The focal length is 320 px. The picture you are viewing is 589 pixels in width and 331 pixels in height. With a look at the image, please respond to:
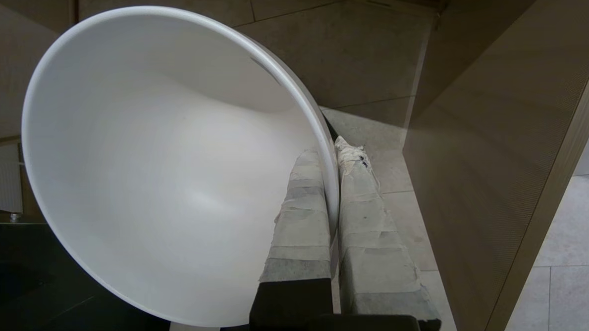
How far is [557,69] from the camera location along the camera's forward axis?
0.826 feet

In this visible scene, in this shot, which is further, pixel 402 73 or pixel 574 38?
pixel 402 73

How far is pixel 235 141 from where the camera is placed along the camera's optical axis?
164 millimetres

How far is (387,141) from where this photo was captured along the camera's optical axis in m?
1.140

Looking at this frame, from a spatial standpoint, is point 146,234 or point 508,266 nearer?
point 146,234

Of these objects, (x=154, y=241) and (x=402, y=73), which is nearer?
(x=154, y=241)

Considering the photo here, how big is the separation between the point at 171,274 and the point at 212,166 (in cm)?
5.5

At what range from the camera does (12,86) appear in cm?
112.5

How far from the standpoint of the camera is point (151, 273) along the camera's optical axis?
145mm

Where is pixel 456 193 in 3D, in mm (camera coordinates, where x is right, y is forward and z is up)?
(226, 438, -40)

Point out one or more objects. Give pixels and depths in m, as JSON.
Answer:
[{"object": "open cabinet door", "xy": [505, 166], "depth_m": 0.310}, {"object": "tiled floor", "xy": [579, 230], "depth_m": 1.063}]

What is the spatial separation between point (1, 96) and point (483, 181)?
1421mm

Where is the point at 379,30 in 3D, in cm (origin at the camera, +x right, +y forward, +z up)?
(28.0, 105.7, 44.4)

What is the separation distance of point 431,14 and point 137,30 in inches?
39.77

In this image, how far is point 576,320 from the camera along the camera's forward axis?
116.2 centimetres

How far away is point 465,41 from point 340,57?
597 millimetres

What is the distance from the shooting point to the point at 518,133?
0.297 m

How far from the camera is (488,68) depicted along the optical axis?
1.345 feet
